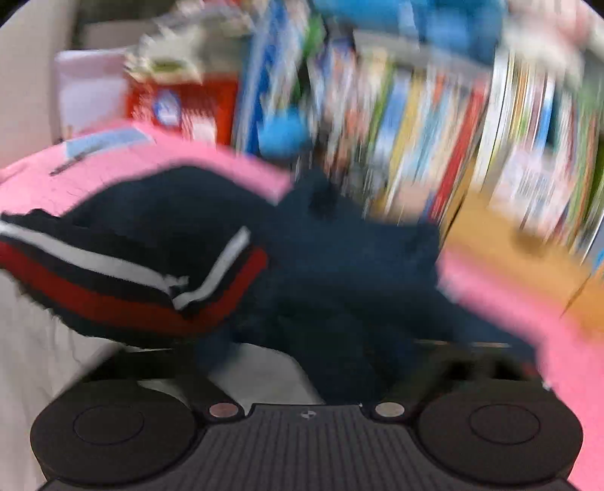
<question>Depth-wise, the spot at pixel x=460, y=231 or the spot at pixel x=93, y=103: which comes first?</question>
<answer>The spot at pixel x=460, y=231.</answer>
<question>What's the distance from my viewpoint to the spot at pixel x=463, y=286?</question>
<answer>Around 27.3 cm.</answer>
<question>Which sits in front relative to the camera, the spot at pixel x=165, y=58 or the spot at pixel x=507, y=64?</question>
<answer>The spot at pixel x=507, y=64.</answer>
